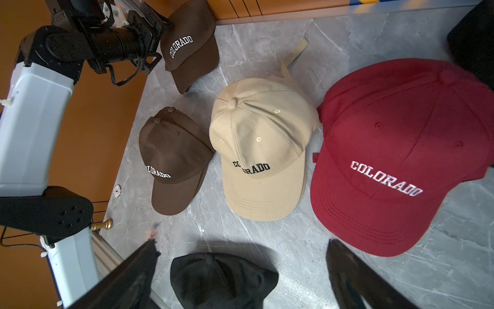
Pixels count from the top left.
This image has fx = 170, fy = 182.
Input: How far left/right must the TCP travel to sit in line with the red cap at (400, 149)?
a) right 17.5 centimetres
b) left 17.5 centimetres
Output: a
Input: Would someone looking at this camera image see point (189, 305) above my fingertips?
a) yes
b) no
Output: b
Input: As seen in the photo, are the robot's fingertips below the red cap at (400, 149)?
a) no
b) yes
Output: b
